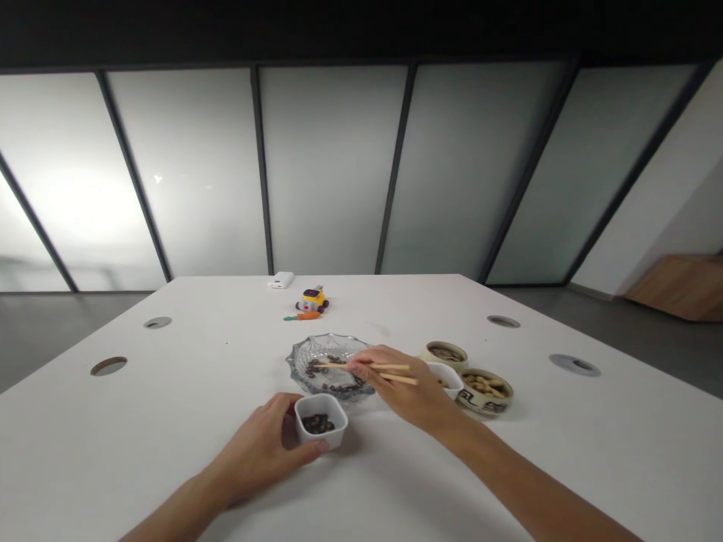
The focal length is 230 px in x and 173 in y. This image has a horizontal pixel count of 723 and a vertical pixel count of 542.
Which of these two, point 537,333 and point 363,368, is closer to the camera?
point 363,368

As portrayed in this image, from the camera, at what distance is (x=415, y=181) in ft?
6.64

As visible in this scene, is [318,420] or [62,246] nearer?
[318,420]

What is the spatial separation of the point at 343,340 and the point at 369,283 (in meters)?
0.44

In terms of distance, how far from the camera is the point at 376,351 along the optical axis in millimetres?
325

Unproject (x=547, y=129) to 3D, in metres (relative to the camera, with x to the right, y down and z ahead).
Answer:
(1.203, -1.279, 2.015)

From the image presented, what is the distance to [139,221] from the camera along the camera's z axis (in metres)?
1.60

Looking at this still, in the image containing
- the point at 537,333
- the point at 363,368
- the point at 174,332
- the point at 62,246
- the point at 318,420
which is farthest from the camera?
the point at 62,246

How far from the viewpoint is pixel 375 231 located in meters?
2.02

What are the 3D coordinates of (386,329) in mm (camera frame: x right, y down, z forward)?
(58, 201, 654)

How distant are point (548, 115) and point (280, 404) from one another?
2612 mm

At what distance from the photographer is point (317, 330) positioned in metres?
0.60

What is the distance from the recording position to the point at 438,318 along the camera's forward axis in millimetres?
744

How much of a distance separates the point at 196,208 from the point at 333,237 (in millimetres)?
1168

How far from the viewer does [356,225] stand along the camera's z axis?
172.8cm

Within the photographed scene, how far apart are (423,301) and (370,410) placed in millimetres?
495

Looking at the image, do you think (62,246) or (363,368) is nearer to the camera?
(363,368)

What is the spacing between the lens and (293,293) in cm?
78.6

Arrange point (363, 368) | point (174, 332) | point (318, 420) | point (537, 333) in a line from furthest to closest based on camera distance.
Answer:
point (537, 333) > point (174, 332) > point (318, 420) > point (363, 368)

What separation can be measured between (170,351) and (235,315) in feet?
0.67

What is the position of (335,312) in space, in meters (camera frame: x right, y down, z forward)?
(-0.076, 0.159, 0.686)

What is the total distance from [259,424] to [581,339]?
0.79 meters

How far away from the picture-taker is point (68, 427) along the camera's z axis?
0.23m
